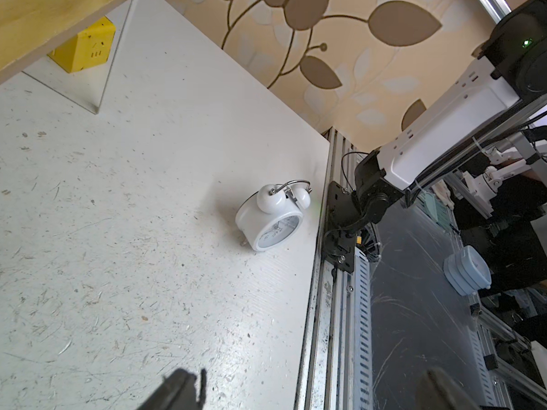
Of pixel (224, 241) and pixel (299, 35), the more remote from the camera is pixel (299, 35).
Of pixel (122, 164) and pixel (324, 239), the more remote from the camera is pixel (324, 239).
Of pixel (192, 350) and pixel (358, 168), the more remote from the camera is pixel (358, 168).
From where the picture was taken, pixel (105, 188) is about 14 inches away.
